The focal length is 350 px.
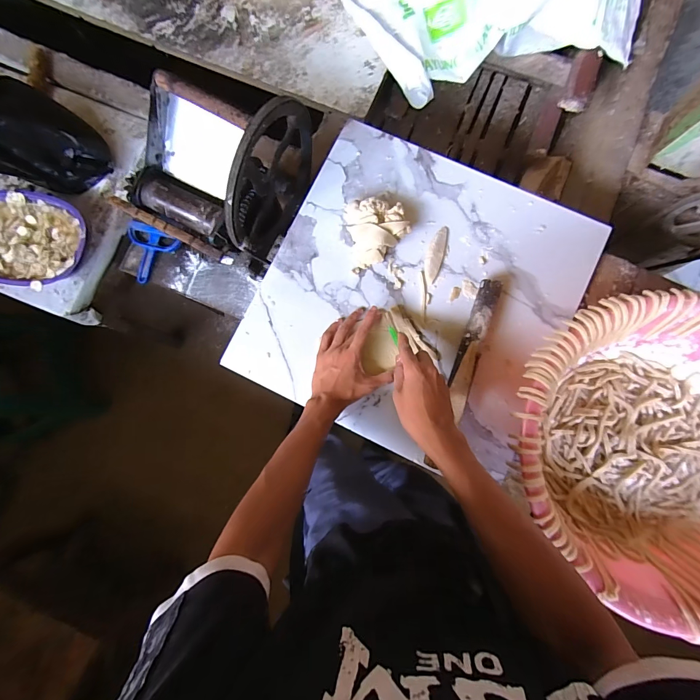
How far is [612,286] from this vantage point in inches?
23.48

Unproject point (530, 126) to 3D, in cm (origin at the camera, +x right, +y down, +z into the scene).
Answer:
(51.7, -64.0, 100.3)

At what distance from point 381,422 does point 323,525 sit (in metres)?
0.192

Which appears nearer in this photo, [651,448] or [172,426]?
[651,448]

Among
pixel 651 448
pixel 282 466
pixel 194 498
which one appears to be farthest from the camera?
pixel 194 498

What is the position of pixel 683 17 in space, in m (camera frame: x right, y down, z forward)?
(1.070, -1.066, 1.123)

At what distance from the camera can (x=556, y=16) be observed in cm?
76.7

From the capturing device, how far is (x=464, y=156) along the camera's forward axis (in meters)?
1.027

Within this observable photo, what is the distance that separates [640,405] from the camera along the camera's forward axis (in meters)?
0.550

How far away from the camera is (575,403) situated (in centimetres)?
55.9

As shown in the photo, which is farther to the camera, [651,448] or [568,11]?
[568,11]

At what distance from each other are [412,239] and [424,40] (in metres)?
0.571

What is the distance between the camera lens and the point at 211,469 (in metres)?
1.620

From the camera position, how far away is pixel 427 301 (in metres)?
0.589

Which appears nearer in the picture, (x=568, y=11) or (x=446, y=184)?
(x=446, y=184)

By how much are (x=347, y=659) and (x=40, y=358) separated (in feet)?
5.127

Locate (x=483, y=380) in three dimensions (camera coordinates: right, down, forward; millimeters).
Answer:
(219, 50, 575)

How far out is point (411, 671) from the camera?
11.29 inches

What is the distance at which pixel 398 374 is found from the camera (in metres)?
0.486

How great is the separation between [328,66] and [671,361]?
0.980 m

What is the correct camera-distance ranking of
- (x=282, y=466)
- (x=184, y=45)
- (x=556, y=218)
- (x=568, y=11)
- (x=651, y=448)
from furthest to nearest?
(x=184, y=45), (x=568, y=11), (x=556, y=218), (x=651, y=448), (x=282, y=466)

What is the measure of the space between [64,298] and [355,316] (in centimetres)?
78.6

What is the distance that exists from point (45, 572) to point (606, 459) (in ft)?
5.469
